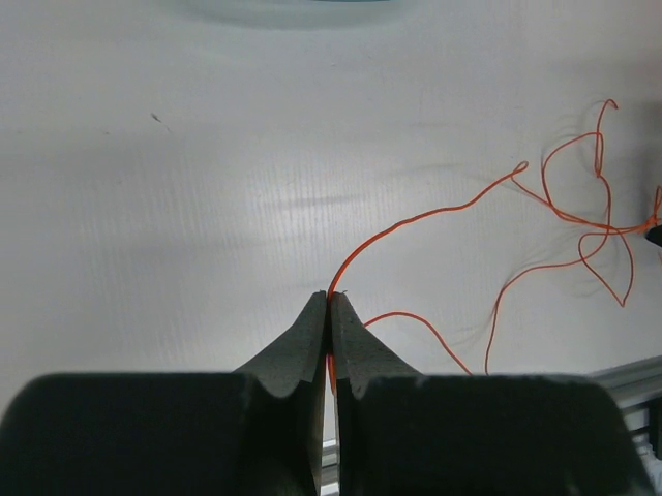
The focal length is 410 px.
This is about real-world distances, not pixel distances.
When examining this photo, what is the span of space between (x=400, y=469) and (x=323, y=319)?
0.084m

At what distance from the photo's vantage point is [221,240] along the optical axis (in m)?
0.300

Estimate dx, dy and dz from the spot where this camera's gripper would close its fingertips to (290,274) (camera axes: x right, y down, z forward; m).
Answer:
(-0.032, -0.002, 0.168)

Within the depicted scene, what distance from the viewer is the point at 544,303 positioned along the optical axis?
390 millimetres

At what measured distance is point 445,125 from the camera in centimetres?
33.8

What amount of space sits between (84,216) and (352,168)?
0.638ft

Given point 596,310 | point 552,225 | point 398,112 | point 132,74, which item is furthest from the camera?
point 596,310

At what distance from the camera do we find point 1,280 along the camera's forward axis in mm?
265

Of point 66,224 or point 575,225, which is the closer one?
point 66,224

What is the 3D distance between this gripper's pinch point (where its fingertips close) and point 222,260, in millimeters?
173

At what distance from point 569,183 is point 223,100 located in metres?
0.317

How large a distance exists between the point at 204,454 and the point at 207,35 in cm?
31.2

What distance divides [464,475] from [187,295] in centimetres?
29.5

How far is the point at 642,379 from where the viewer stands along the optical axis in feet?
1.446

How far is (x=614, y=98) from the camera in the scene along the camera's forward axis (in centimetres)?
38.2

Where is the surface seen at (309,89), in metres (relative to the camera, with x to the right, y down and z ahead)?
(-0.018, -0.124, 0.304)

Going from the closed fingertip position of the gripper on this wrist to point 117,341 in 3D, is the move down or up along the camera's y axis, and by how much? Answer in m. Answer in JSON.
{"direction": "down", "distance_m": 0.045}

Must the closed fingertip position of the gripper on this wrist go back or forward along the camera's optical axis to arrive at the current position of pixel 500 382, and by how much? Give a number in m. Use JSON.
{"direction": "back", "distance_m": 0.117}

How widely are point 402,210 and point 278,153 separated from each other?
111 mm

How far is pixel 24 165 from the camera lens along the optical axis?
261mm

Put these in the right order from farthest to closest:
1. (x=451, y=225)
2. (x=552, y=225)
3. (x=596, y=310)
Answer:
(x=596, y=310) → (x=552, y=225) → (x=451, y=225)

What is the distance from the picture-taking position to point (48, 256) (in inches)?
10.65

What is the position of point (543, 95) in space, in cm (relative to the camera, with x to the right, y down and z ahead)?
(18.8, -14.3, 36.0)

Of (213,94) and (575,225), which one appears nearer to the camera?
(213,94)

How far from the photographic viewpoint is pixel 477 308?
1.210 feet

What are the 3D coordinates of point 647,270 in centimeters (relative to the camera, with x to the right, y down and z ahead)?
(32.9, 1.6, 42.1)

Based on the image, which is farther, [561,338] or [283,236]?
[561,338]
